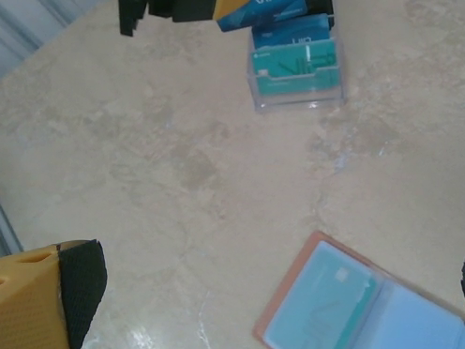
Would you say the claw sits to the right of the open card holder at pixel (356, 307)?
Nope
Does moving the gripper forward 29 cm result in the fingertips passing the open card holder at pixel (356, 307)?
Yep
